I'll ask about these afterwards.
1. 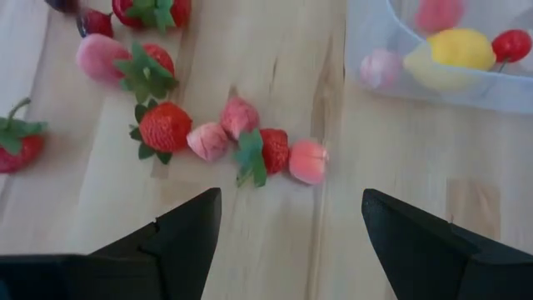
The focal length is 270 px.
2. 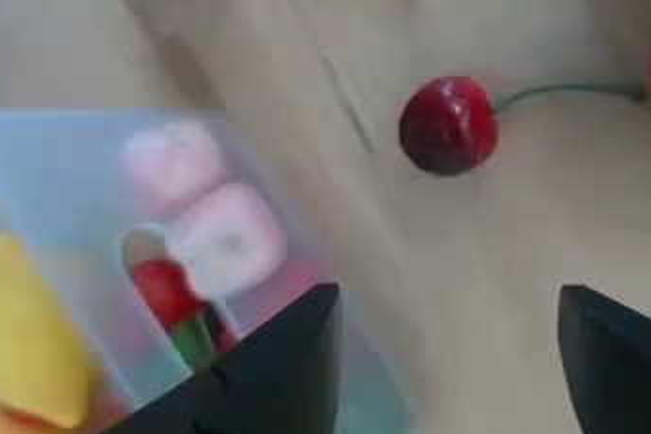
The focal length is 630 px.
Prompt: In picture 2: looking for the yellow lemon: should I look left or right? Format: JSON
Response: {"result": "left"}

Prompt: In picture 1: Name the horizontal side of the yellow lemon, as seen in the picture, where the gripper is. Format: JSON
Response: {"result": "left"}

